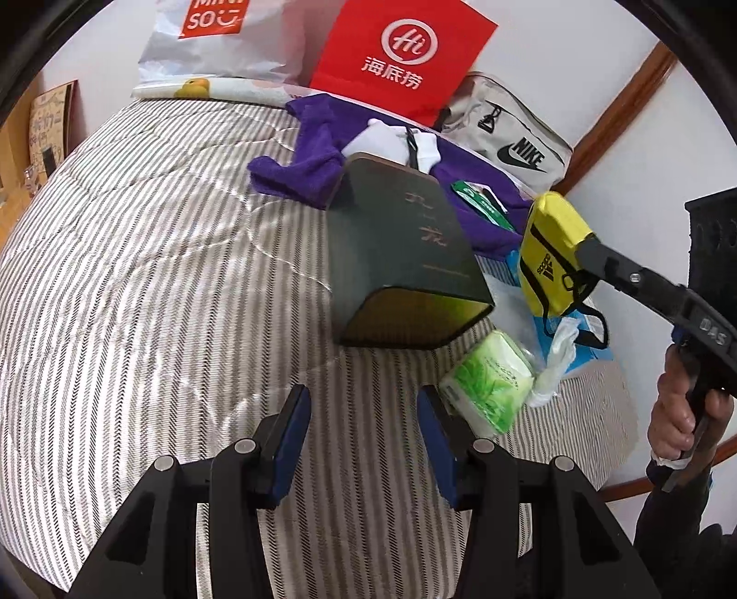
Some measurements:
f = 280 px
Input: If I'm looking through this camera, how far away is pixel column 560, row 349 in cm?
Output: 16.5
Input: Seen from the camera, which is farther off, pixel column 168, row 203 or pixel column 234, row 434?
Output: pixel column 168, row 203
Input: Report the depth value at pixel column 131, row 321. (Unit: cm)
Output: 11.9
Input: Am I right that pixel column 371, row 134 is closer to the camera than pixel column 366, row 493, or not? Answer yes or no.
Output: No.
